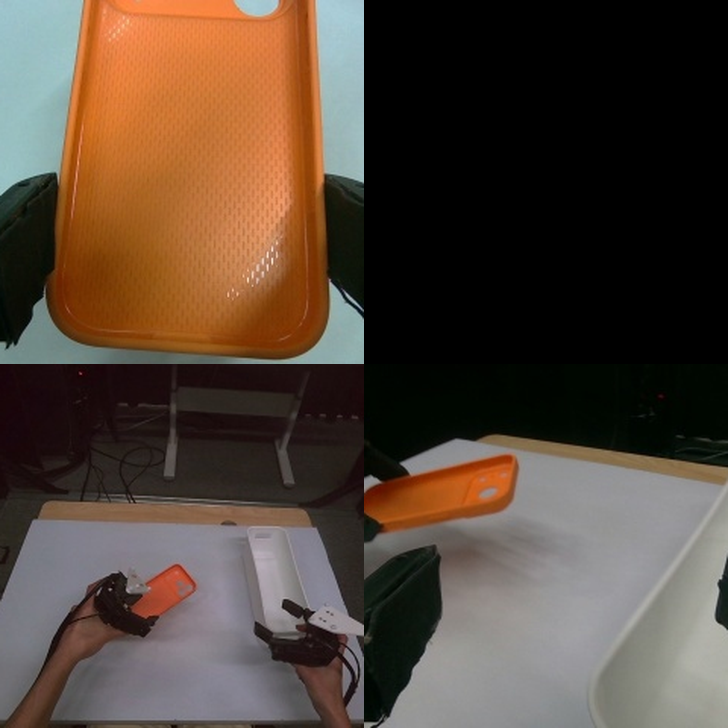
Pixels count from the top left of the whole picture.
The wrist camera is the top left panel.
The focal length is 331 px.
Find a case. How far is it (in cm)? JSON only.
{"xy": [191, 169], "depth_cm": 9.3}
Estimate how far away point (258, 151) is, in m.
0.09
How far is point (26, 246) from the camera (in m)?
0.07
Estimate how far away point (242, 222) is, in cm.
9.0
